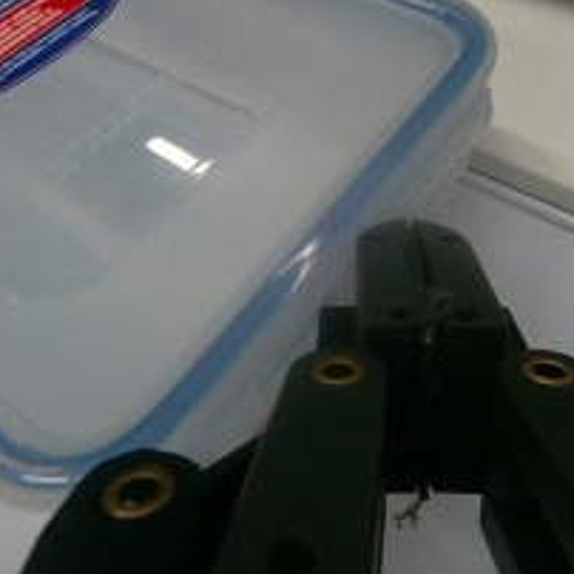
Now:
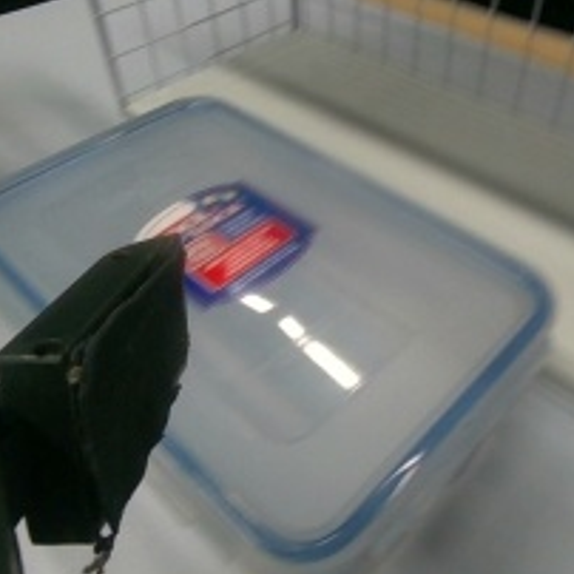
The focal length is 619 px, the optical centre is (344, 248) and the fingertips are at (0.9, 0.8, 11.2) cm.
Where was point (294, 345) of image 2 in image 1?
[81, 147]
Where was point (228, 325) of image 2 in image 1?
out of view
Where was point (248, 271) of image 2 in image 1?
[14, 55]
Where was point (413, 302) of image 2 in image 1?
[275, 65]
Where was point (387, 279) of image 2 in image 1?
[235, 39]
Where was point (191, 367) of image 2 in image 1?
out of view
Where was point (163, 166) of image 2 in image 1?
out of view
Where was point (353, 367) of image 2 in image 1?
[179, 167]
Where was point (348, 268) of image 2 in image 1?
[171, 34]
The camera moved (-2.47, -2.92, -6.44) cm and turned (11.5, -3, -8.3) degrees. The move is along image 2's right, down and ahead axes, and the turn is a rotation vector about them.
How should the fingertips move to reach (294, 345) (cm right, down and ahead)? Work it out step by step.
Same point in image 1: (81, 147)
Lens distortion: small
With the camera's turn undone = (81, 147) rotated by (-11.5, 3, 8.3) degrees = (130, 239)
Disparity in x = 130 - 294 = -164 px
Pixels from centre = 130 - 344 = -214 px
Depth = (focal length × move right - pixels from centre × move ahead) / disparity = (619 × (-2.47) - (-214) × (-6.44)) / (-164) = (-1528.93 - 1378.16) / (-164) = -2907.09 / (-164) = 17.7 cm
Right of the camera = (x - centre x) × depth / focal length = (294 - 344) × 17.7 / 619 = -1.4 cm
Down from the camera = (y - centre y) × depth / focal length = (345 - 248) × 17.7 / 619 = 2.8 cm
Offset = (right, down, depth) - fingertips = (-1.4, 2.8, 17.7) - (0.9, 0.8, 11.2) = (-2.3, 2.0, 6.5) cm
Is that point where the fingertips would close? no
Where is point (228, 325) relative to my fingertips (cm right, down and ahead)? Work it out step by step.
Same point in image 1: out of view, so can't triangulate
Estimated depth ≈ 18.2 cm
Right of the camera = (x - centre x) × depth / focal length = (228 - 344) × 18.2 / 619 = -3.4 cm
Down from the camera = (y - centre y) × depth / focal length = (325 - 248) × 18.2 / 619 = 2.3 cm
Offset = (right, down, depth) - fingertips = (-3.4, 2.3, 18.2) - (0.9, 0.8, 11.2) = (-4.3, 1.5, 7.0) cm
Is that point where the fingertips would close? no
